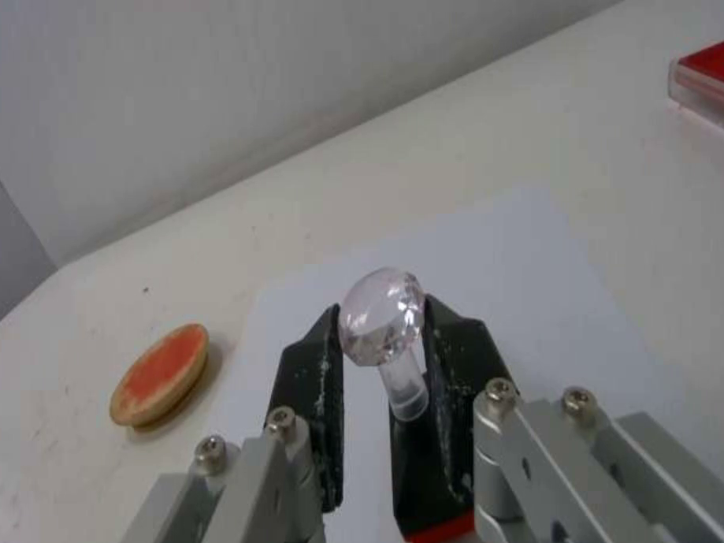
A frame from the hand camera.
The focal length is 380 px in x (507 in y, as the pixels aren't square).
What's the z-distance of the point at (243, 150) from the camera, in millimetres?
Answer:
562
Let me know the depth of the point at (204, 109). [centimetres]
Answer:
54.3
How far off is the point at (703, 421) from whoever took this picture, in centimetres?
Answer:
12.1
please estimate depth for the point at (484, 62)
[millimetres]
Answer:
482
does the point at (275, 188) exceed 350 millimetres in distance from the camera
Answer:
yep
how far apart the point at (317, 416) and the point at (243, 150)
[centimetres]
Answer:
52.6
